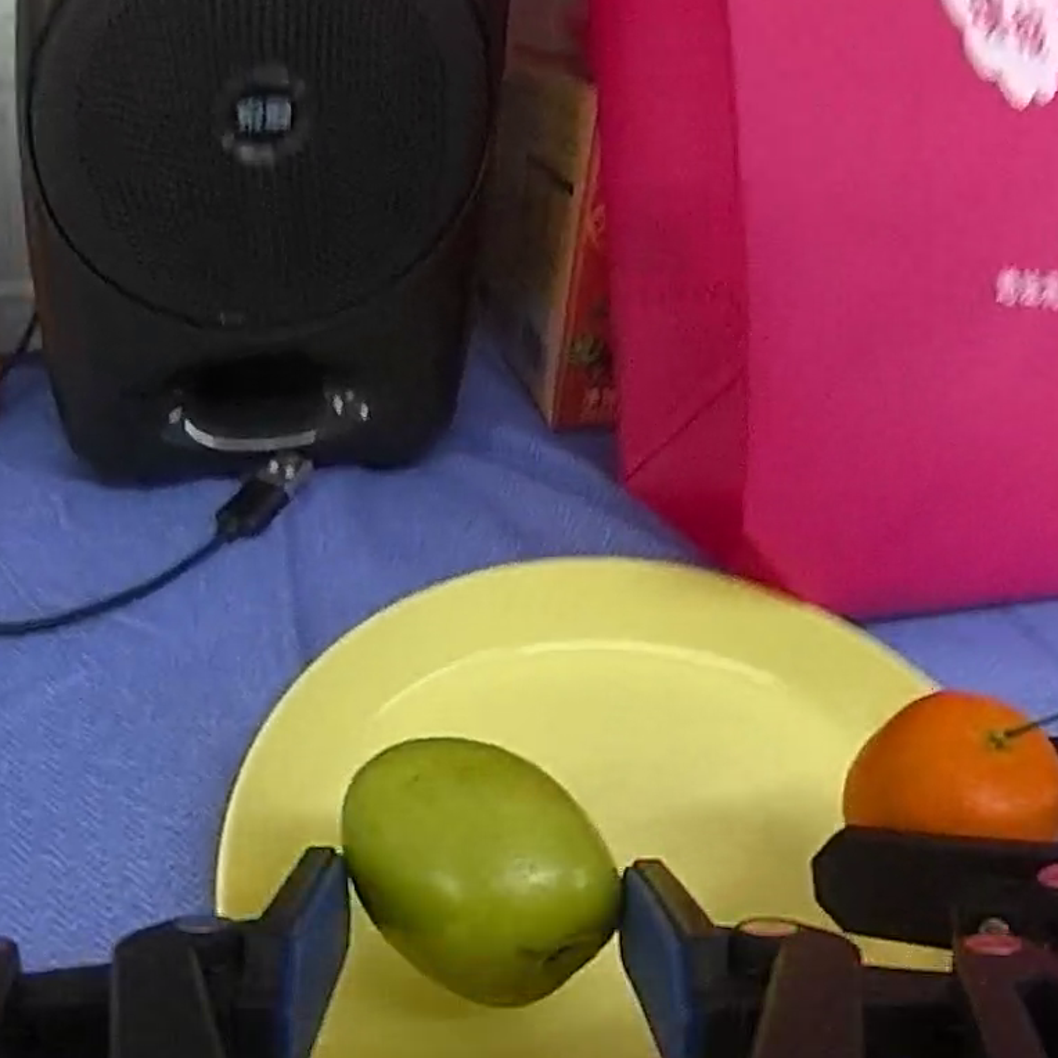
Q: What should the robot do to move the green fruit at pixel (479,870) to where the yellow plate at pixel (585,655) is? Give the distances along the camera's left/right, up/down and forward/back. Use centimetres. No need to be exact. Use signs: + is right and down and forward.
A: 3, -3, 12
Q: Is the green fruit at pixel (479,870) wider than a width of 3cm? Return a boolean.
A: true
